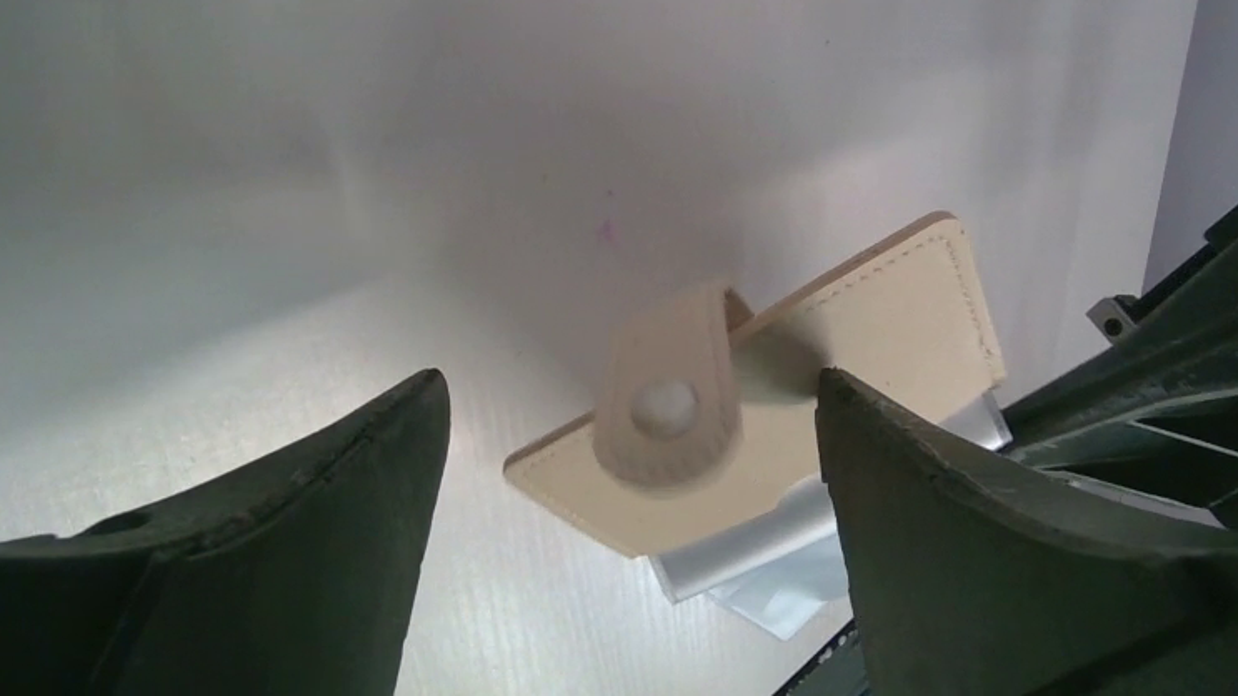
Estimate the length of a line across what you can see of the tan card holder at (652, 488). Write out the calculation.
Real size ≈ 10.6 cm
Edge pixels: (534, 498), (976, 277)
Size in the image = sqrt((976 - 534)^2 + (498 - 277)^2) = 494 px
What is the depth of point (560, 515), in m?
0.165
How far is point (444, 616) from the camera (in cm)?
20.8
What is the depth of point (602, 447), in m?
0.138
